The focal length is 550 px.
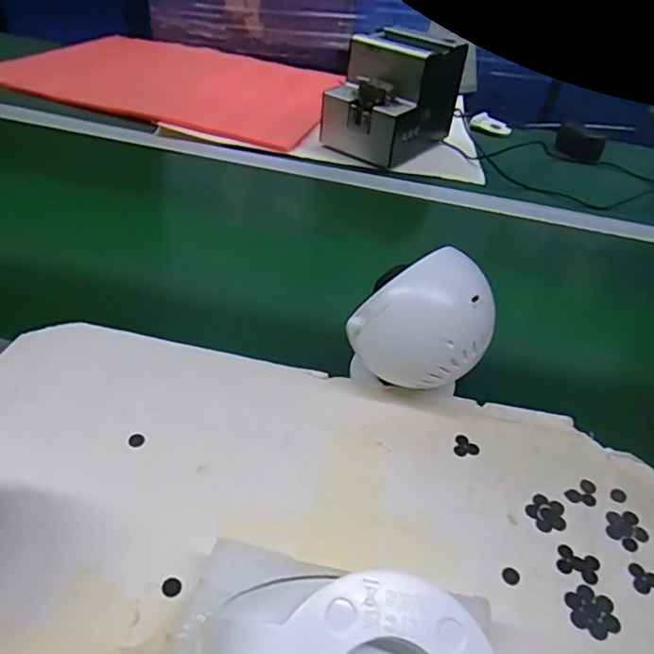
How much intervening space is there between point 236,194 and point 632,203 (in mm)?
774

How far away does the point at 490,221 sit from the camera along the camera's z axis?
52.48 inches

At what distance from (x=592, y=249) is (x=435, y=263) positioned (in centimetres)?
103.7

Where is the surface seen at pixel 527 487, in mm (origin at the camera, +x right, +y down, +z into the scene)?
(140, 112, 383)

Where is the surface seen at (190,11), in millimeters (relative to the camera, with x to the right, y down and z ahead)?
(-271, -626, 1093)

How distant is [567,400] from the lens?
4.542 feet

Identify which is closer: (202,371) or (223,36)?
(202,371)

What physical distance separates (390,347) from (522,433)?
129 mm

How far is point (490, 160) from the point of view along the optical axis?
0.808 m

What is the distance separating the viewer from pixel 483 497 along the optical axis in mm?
373

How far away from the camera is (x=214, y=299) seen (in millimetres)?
1317

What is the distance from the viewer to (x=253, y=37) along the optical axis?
1094 mm

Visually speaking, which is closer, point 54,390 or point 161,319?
point 54,390

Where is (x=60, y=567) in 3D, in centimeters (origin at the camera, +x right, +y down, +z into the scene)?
(-15.0, 13.5, 30.9)

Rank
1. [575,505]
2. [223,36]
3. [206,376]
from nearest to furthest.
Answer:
1. [575,505]
2. [206,376]
3. [223,36]

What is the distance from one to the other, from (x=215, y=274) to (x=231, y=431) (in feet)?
3.081

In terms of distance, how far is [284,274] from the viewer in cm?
135.2

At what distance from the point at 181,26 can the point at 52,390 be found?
97.7 centimetres

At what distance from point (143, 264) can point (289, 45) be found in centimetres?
55.0

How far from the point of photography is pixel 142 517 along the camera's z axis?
339 millimetres

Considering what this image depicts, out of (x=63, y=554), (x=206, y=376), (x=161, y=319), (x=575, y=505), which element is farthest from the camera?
(x=161, y=319)

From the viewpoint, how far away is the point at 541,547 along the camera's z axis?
1.146 ft

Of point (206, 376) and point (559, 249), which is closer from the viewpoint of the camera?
point (206, 376)
